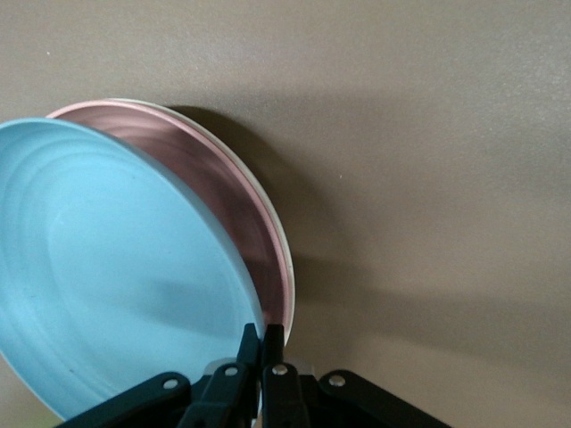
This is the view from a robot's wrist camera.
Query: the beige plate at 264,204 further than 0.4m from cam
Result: No
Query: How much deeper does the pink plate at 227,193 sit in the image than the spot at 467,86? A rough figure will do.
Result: 0.04m
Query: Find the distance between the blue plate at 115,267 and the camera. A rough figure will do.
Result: 0.18m
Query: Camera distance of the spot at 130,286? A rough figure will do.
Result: 0.19m
